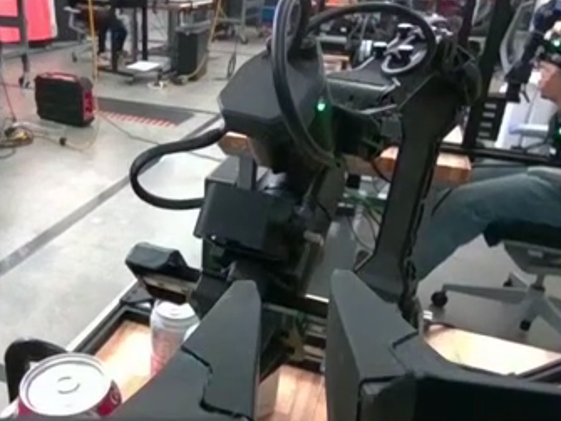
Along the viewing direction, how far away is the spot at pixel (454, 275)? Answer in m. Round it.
2.5

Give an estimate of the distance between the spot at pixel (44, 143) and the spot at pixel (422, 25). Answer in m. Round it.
3.9

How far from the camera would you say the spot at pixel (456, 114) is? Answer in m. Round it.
0.6

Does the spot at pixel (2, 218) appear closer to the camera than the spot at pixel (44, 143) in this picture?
yes

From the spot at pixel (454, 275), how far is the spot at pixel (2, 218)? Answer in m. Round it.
2.3

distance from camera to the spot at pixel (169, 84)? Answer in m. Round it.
5.5

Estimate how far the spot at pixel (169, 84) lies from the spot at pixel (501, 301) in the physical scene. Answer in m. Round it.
4.1

